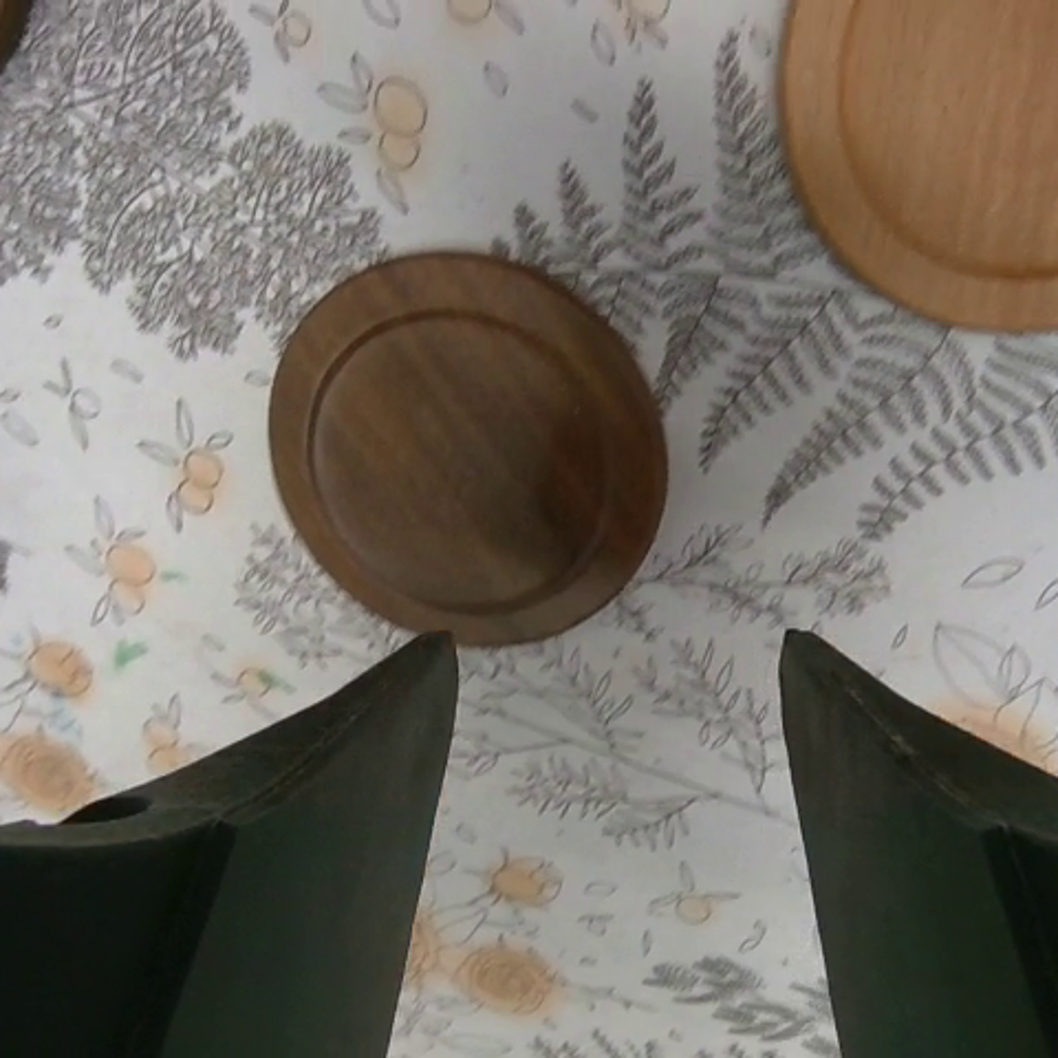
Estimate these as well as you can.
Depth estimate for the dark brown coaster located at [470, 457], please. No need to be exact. Approximately 19 centimetres
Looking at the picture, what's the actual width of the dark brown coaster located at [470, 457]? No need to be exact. Approximately 9 centimetres
